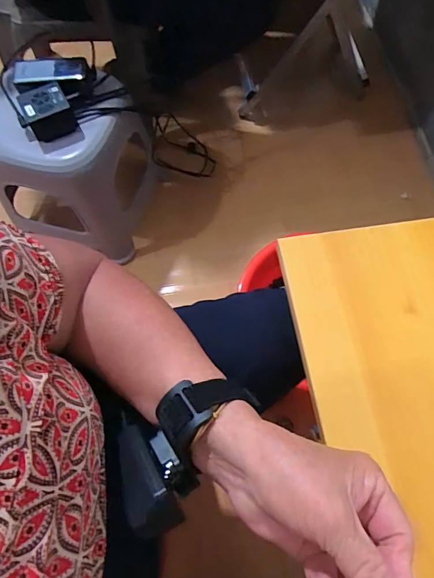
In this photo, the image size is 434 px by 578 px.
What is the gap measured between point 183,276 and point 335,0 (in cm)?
70.7

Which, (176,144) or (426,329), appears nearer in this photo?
(426,329)

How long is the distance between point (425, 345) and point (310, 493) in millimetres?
228

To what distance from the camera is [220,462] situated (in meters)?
0.232

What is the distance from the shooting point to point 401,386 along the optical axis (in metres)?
0.353

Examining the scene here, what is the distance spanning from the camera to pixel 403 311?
14.70 inches

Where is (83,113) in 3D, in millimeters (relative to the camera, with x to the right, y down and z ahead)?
(-224, -294, 660)

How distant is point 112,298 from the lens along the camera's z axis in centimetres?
28.5

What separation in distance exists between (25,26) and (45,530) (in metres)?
0.838

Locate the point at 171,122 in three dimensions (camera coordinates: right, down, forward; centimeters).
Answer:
(-11.6, -42.6, 100.6)

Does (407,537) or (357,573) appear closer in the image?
(357,573)

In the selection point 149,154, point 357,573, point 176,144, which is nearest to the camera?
point 357,573

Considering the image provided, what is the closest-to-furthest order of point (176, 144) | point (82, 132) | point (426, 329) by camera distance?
point (426, 329)
point (82, 132)
point (176, 144)

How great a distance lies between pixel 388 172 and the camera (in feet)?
3.146

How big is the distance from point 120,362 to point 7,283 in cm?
9.4

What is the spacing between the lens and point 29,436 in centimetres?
19.6

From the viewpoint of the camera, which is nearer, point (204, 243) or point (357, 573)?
point (357, 573)

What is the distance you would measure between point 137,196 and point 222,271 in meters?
0.274

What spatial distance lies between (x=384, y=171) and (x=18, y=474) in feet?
3.272

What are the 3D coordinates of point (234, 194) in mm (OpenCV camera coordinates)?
(42, -236, 974)

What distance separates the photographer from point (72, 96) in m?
0.662

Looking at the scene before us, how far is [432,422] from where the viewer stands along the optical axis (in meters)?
0.340

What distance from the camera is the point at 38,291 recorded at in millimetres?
247
